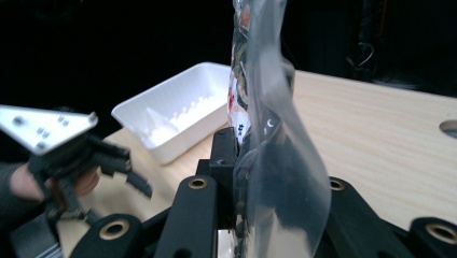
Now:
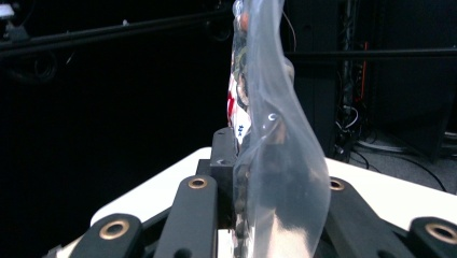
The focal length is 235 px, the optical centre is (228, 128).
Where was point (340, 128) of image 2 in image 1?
[352, 65]
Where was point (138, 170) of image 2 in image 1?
hidden
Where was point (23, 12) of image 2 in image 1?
out of view
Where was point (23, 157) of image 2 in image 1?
[58, 91]
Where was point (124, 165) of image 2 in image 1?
hidden
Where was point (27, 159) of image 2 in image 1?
[62, 93]
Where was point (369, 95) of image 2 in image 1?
[389, 29]
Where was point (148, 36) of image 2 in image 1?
out of view
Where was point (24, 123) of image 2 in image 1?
[54, 61]
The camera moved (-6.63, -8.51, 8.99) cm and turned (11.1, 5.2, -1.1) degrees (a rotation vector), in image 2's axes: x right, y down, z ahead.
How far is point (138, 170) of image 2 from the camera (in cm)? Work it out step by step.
Match in image 1: hidden, so can't triangulate
Estimated depth ≈ 107.7 cm
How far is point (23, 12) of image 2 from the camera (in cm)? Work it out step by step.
Match in image 1: out of view, so can't triangulate
Estimated depth ≈ 76.0 cm
